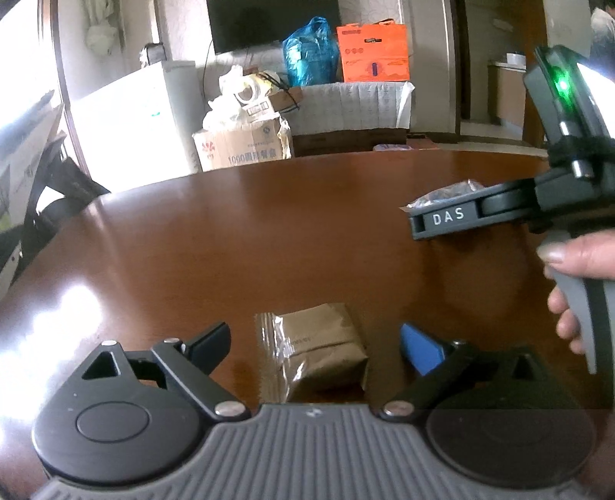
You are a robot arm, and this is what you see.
### Find the difference in distance from the camera, the spot at (364,121) versus the spot at (408,264). [centimeters]
144.2

### the depth at the point near (316,352), in centimeters?
12.8

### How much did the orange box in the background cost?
Can't tell from the photo.

### Which has the lower depth value, the spot at (484,61) or the spot at (110,334)?
spot at (110,334)

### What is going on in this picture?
A gripper is positioned around a small shiny wrapped item on a brown table, while a hand holds another gripper-like device at the right and boxes and bags sit in the background.

### What depth does the camera see the brown table near (268,239) at, in centimeters?
28.2

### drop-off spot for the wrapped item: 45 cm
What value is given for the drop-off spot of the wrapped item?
The value given for the drop-off spot is 45 cm.

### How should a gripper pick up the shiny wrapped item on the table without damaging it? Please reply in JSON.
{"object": "shiny wrapped item", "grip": "close gently on both sides", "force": "light", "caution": "avoid crushing the contents or tearing the wrapper"}

